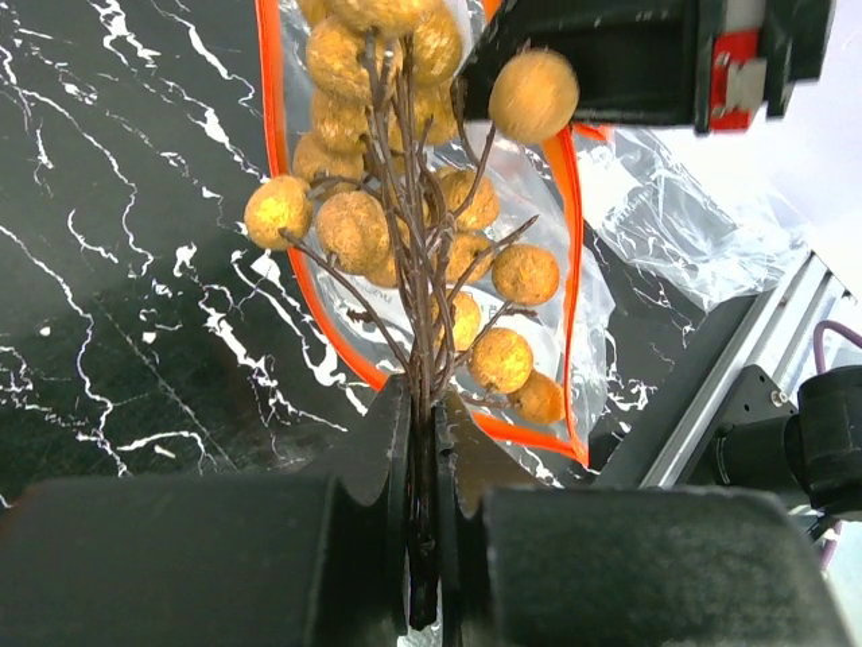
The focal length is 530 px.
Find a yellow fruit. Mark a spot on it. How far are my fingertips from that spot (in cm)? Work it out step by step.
Where the fingertips would meet: pixel (426, 396), depth ≈ 14.9 cm
Yellow fruit: pixel (279, 205), depth ≈ 15.5 cm
Ahead = object depth - fingertip depth = 15.5 - 14.9 = 0.6 cm
Right of the fingertips ≈ -4.3 cm
Down from the fingertips ≈ -5.6 cm
Straight-line distance = √(ahead² + right² + down²) = √(0.6² + (-4.3)² + (-5.6)²) = 7.1 cm
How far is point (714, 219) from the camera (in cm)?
50.9
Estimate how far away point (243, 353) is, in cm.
30.9
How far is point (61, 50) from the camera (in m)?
0.334
